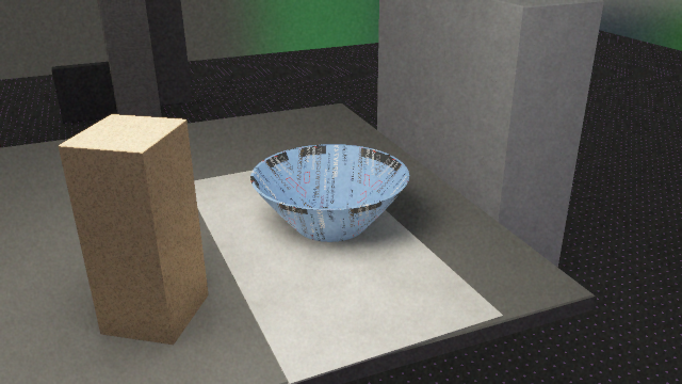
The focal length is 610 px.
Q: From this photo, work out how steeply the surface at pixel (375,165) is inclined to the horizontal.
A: 55 deg.
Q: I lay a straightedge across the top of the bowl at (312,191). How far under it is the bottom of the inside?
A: 8.7cm.
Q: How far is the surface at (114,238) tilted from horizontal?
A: 90 deg.
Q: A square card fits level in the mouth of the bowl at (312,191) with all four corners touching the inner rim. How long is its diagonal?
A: 24.0cm.
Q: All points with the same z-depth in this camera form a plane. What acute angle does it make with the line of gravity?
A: 26 deg.
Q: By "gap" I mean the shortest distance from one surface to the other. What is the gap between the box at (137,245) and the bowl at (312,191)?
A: 12.8cm.
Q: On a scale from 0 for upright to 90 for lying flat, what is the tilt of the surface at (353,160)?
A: 35 deg.
